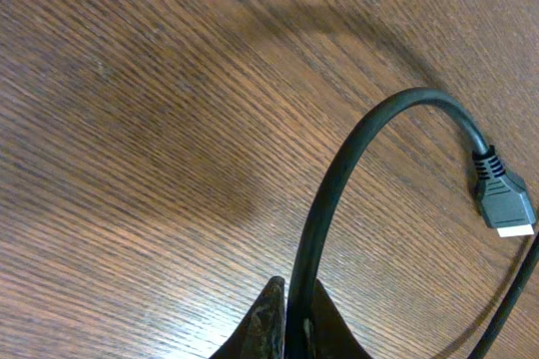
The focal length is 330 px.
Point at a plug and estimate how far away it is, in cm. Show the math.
Position in the image: (501, 193)
Edges: (478, 204), (525, 184)
Size in the image = √((525 - 478)² + (204 - 184)²) = 51 px
Actual size ≈ 2.4 cm
Distance from the camera = focal length × actual size / size in the image = 330 × 2.4 / 51 = 15.5 cm
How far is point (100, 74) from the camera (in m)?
0.09
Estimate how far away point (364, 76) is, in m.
0.12
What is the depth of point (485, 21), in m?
0.14
